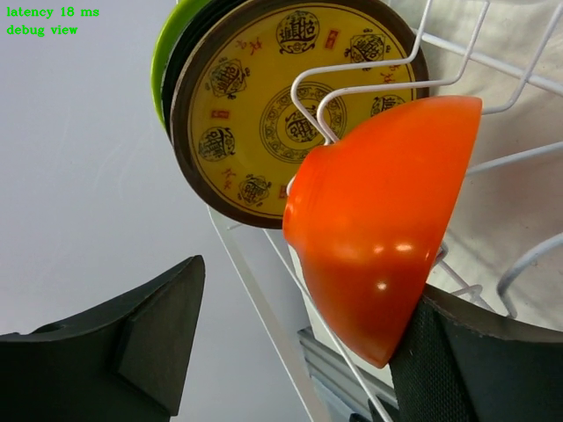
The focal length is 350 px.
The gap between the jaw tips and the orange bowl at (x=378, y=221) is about 63 millimetres.
